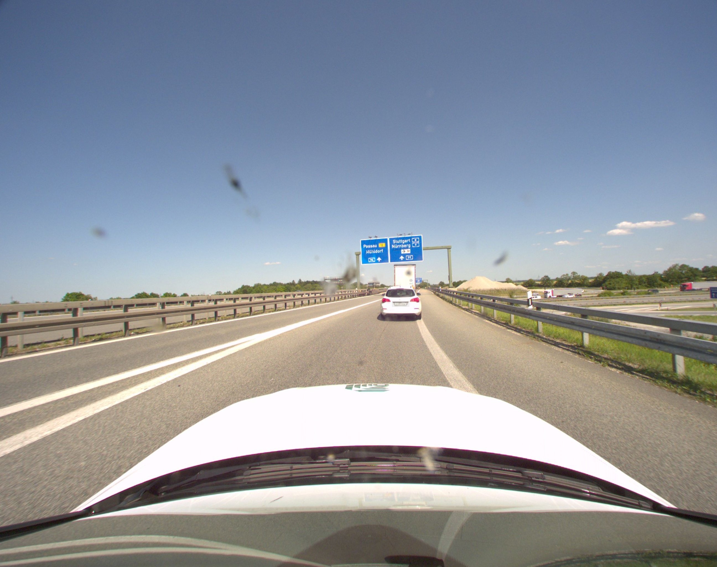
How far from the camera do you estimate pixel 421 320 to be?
1116 centimetres

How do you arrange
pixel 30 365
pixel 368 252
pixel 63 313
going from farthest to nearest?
pixel 368 252
pixel 63 313
pixel 30 365

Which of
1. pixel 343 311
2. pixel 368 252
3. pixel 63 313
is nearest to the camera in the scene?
pixel 63 313

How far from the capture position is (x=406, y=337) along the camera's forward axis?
7705 mm

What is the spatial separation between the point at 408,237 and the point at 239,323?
113 ft

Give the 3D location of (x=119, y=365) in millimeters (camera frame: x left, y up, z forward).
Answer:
(4682, -1579, 5144)

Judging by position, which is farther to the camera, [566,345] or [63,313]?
[63,313]

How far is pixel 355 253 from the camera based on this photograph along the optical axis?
4435 cm

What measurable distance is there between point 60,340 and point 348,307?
45.1 feet

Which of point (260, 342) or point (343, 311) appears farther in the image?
point (343, 311)

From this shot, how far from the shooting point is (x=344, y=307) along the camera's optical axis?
19.2 meters

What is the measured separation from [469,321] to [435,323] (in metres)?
1.49

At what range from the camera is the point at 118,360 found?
18.2 feet

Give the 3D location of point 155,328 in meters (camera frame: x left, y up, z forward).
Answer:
(8.68, -1.92, 11.16)

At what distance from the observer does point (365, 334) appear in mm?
8367

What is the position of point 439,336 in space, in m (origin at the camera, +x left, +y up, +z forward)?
(-2.24, -1.58, 7.86)

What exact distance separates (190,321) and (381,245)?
32.8 meters

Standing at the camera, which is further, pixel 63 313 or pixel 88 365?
pixel 63 313

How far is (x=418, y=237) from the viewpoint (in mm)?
42127

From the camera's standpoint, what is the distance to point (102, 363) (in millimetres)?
5345

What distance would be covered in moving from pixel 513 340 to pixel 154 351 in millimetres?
9112

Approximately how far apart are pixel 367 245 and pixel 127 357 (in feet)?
129

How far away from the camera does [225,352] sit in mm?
6019
